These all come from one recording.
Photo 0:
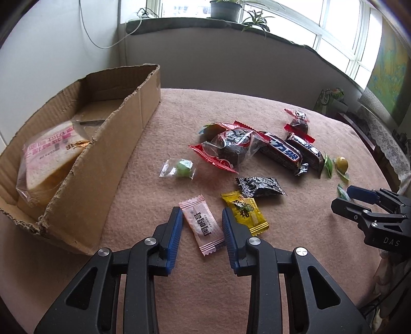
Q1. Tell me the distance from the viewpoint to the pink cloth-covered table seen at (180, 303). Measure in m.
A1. roughly 0.080 meters

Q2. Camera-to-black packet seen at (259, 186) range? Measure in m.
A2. roughly 0.140 meters

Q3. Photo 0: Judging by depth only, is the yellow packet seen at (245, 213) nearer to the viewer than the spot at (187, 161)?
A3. yes

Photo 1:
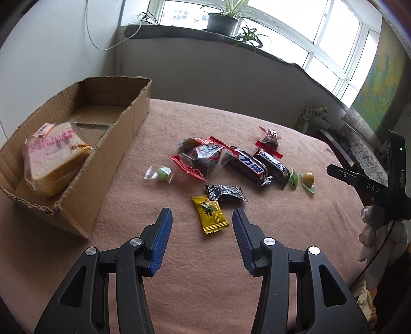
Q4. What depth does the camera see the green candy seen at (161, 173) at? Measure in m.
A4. roughly 0.179 meters

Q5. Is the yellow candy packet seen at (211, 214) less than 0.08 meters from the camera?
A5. no

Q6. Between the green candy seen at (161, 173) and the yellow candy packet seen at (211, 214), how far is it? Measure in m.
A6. roughly 0.074 meters

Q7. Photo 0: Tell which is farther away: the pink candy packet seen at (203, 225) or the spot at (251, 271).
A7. the pink candy packet seen at (203, 225)

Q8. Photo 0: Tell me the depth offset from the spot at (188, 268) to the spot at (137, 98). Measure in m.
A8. roughly 0.038 meters

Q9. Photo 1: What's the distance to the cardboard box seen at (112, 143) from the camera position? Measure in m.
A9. roughly 0.139 meters

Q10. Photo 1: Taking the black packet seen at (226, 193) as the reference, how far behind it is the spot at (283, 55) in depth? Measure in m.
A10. roughly 0.964 meters

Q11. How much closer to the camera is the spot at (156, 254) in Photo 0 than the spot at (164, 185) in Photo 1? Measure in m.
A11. 0.108 meters

